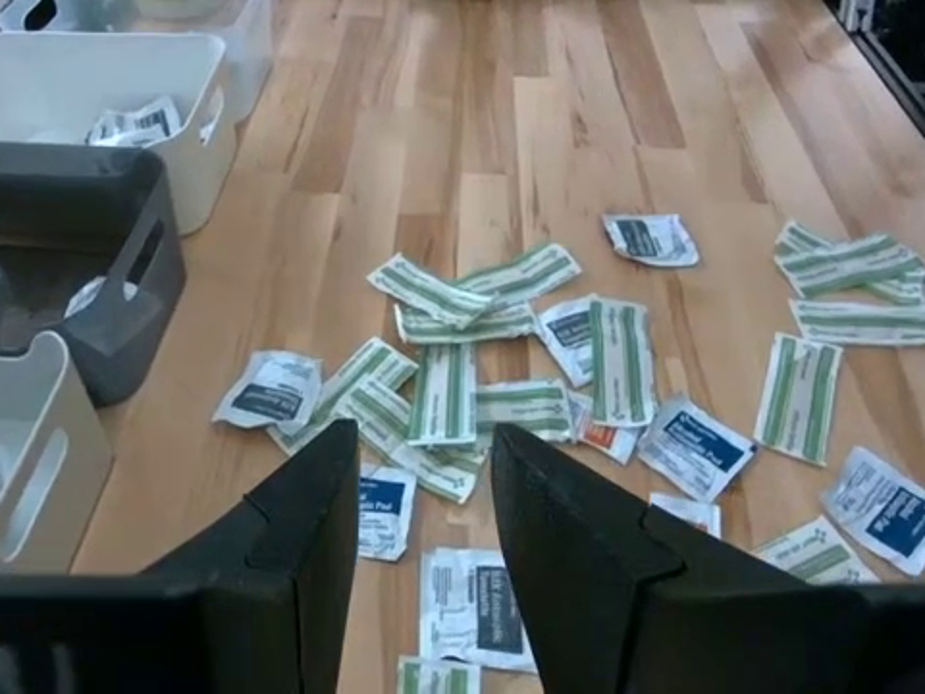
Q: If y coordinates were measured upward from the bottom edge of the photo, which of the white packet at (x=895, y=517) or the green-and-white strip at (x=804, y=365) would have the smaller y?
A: the white packet
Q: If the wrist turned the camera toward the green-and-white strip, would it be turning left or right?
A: right
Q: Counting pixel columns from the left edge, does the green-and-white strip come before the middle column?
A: no
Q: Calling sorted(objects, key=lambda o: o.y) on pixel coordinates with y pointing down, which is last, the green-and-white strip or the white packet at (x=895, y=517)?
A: the white packet
